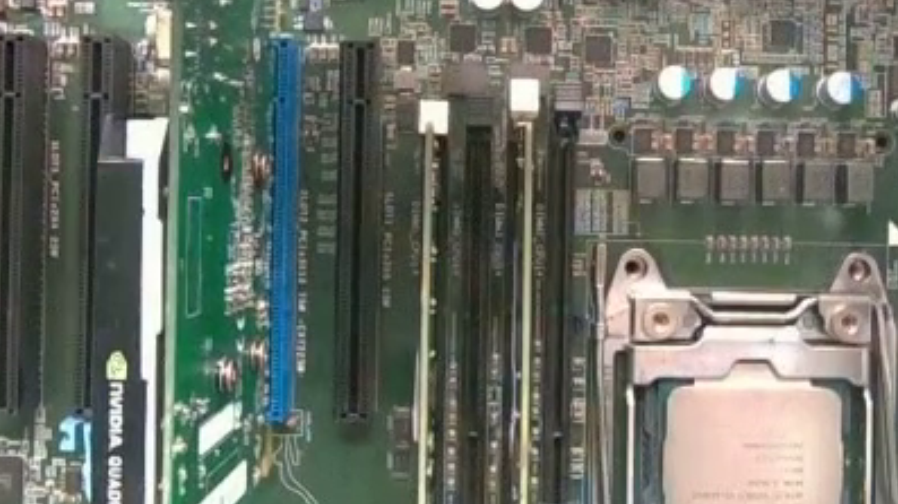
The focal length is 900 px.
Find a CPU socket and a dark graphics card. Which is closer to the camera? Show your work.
CPU socket: at (758, 462), depth ~ 21.5 cm
Dark graphics card: at (127, 394), depth ~ 14.8 cm
Compare the depths: 14.8 < 21.5
Answer: dark graphics card
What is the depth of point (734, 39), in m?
0.223
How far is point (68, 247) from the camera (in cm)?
21.6
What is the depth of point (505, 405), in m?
0.217
